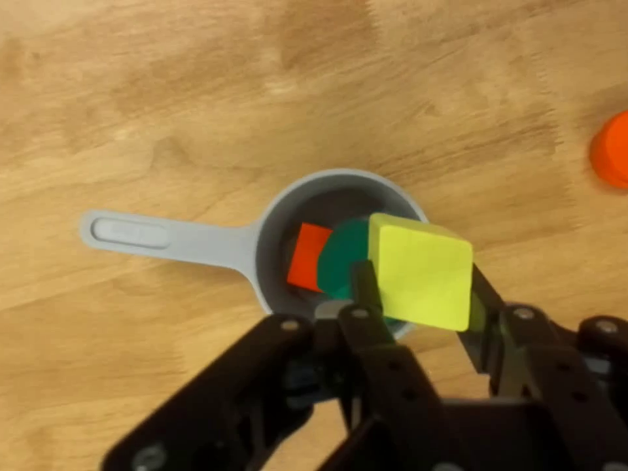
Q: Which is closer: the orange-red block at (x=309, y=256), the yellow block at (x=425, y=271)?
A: yellow block
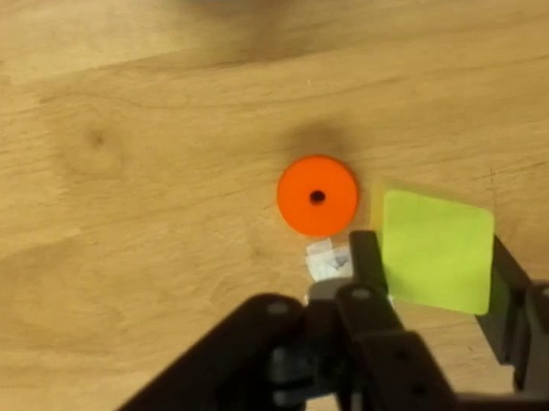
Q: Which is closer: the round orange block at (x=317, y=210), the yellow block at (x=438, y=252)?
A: yellow block
